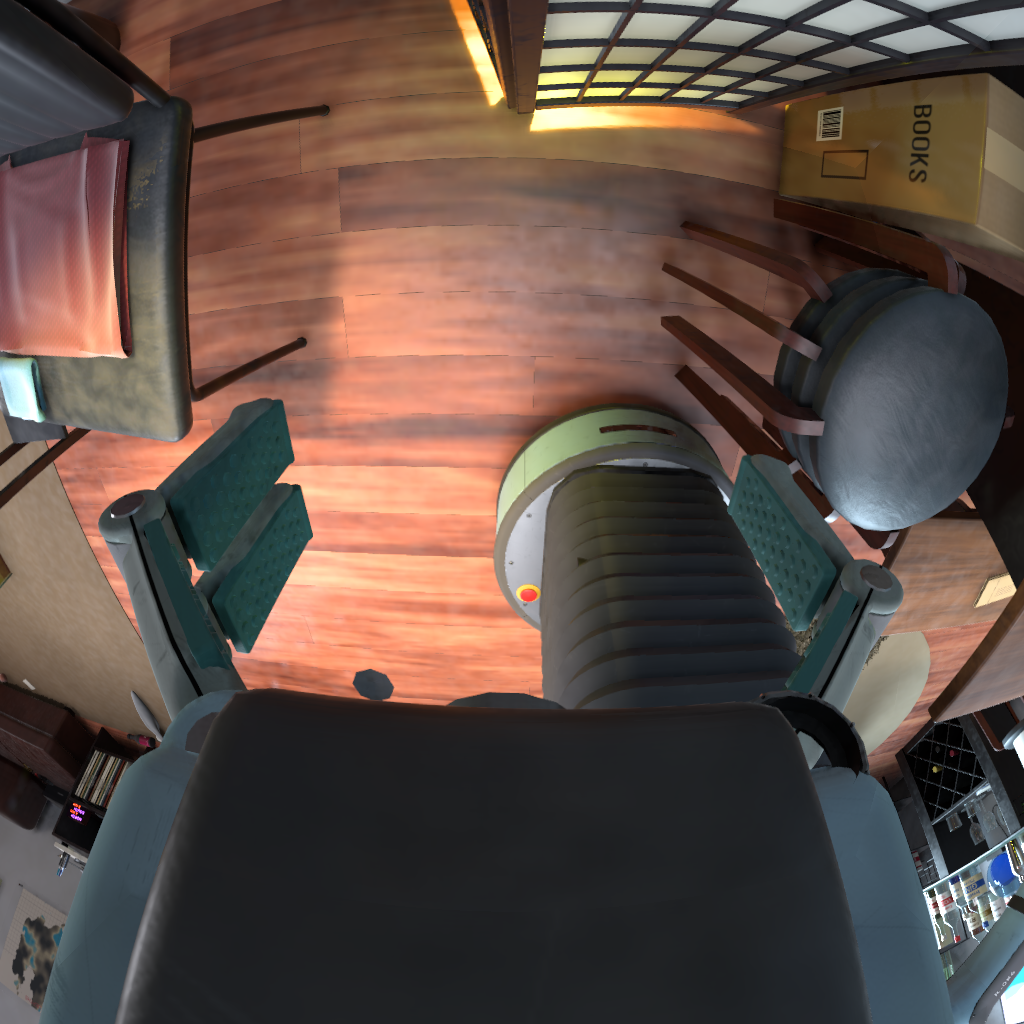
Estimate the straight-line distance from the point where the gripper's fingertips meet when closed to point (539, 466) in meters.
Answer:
0.753

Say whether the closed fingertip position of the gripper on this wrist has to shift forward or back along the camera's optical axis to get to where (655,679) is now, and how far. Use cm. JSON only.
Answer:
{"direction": "forward", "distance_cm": 35.3}

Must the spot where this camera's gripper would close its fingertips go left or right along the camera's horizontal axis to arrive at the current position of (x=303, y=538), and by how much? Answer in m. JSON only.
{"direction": "left", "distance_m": 0.061}

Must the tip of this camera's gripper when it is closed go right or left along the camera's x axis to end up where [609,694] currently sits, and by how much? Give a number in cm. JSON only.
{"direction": "right", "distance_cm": 9.5}

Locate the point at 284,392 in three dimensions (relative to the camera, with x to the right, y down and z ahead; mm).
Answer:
(-492, -259, 1006)

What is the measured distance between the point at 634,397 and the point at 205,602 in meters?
0.995

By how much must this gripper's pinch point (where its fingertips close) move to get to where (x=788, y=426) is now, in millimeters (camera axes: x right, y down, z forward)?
(280, -77, 328)

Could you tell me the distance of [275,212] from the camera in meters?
0.785

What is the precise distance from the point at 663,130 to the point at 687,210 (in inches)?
6.24

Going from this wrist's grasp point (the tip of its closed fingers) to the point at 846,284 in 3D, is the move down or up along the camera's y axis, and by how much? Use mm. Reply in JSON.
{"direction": "up", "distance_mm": 248}

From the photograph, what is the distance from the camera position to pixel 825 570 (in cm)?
8.8

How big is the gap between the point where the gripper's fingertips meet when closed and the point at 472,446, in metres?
0.959

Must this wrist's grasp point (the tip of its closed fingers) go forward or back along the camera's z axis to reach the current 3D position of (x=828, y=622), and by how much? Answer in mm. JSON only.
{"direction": "back", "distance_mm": 56}

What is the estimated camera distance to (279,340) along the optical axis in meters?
0.939

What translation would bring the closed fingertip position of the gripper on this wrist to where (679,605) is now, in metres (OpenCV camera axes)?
(0.194, 0.119, 0.431)

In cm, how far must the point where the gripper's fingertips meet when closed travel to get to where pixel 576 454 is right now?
71.6

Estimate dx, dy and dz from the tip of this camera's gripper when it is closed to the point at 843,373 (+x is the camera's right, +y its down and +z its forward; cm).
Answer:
(32.4, -12.6, 28.0)

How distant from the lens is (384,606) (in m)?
1.367

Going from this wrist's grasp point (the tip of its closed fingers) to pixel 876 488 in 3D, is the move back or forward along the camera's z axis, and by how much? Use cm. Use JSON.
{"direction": "forward", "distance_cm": 33.7}

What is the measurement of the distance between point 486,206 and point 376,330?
0.321 metres
